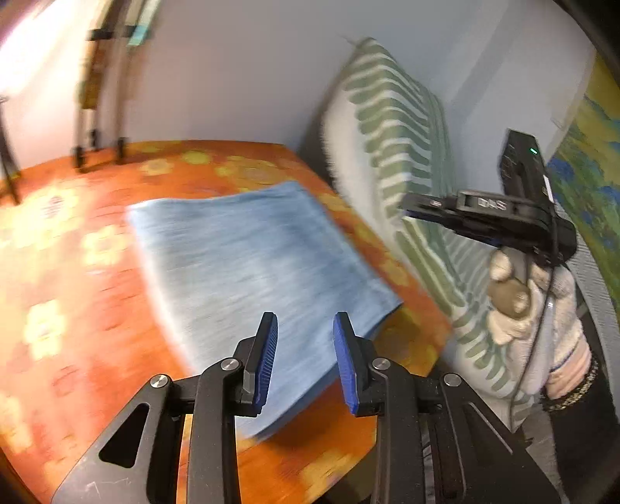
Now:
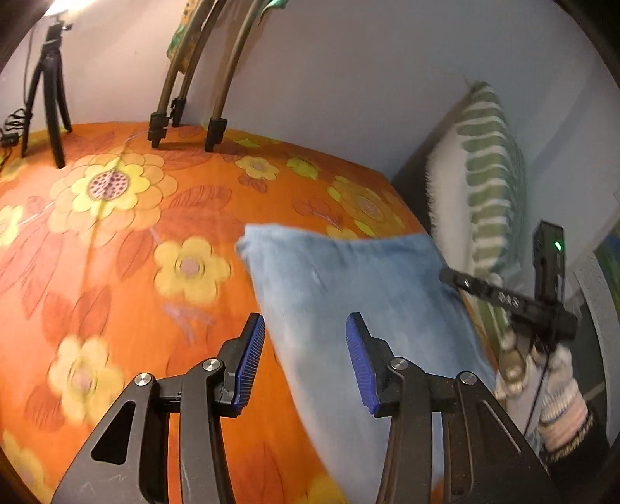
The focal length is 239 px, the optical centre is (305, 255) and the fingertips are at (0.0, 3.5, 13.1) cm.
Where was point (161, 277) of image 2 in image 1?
[87, 255]
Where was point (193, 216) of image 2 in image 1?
[107, 213]
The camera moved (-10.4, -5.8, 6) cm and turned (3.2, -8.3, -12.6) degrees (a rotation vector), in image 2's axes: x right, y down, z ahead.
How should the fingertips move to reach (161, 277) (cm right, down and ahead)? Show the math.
Match in image 1: (87, 255)
Lens distortion: too large to triangulate
Depth by eye ≈ 16.7 cm
Right of the camera ≈ -11.6 cm
Down from the camera ≈ 1.7 cm
From the fingertips = (right, down, depth) - fingertips = (-11.6, 1.7, 16.7) - (0.0, 3.5, 13.1) = (-11.6, -1.8, 3.6) cm
Would the fingertips close on that exact spot? no
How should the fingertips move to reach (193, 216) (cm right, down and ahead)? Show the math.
Match in image 1: (107, 213)
Lens distortion: too large to triangulate
Depth by eye ≈ 22.0 cm
Right of the camera ≈ -11.2 cm
Down from the camera ≈ -3.9 cm
From the fingertips = (right, down, depth) - fingertips = (-11.2, -3.9, 22.0) - (0.0, 3.5, 13.1) = (-11.2, -7.4, 8.9) cm
Would the fingertips close on that exact spot? no
